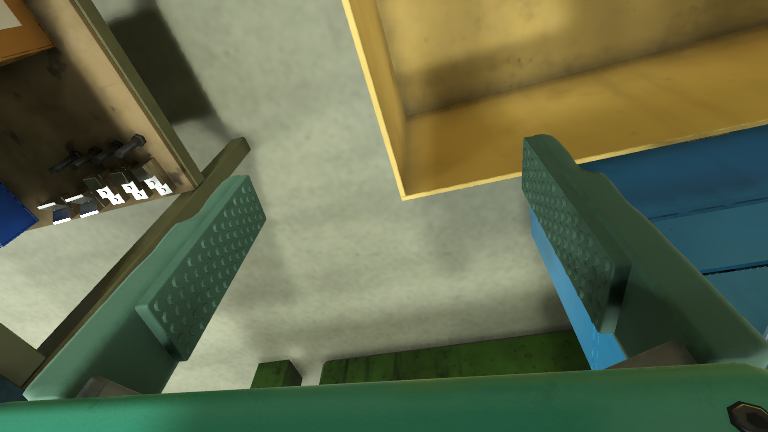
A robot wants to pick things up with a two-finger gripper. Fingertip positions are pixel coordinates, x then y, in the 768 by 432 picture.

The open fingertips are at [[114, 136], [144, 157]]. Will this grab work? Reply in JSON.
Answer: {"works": true}

